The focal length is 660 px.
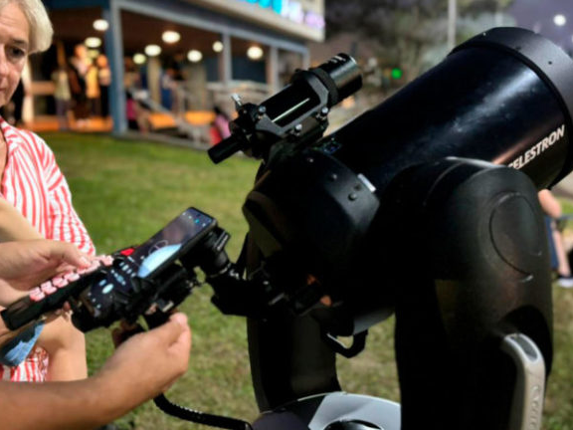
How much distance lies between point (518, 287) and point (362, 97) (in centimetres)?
4981

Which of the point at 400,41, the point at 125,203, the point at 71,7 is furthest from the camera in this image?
the point at 400,41

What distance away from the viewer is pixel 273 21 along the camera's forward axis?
27885 millimetres

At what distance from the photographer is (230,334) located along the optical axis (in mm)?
4900

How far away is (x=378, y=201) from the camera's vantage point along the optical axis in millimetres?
1322

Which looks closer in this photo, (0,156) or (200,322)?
(0,156)

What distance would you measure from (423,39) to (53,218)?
57.8m

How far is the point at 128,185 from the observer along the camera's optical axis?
10725 mm

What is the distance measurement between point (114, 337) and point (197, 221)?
252 mm

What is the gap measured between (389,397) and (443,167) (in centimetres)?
311

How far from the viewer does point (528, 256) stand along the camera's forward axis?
3.99 ft

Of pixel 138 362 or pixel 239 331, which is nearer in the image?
pixel 138 362

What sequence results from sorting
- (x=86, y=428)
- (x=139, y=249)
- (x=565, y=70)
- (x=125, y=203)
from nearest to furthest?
1. (x=86, y=428)
2. (x=139, y=249)
3. (x=565, y=70)
4. (x=125, y=203)

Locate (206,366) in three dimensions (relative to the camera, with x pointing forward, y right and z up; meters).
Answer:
(4.37, -0.53, -1.00)

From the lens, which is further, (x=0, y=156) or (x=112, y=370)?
(x=0, y=156)

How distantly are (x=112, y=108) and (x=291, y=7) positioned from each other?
16308 millimetres

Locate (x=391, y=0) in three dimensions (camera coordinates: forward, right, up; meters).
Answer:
(55.34, 8.72, 17.82)

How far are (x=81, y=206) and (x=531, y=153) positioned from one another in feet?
26.5

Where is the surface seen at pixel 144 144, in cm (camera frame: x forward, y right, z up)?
(1552, -333, 165)

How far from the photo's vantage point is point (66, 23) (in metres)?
18.7

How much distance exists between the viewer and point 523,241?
122 centimetres

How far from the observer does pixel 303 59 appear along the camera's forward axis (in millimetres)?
36240

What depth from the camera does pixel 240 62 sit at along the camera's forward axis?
116 ft
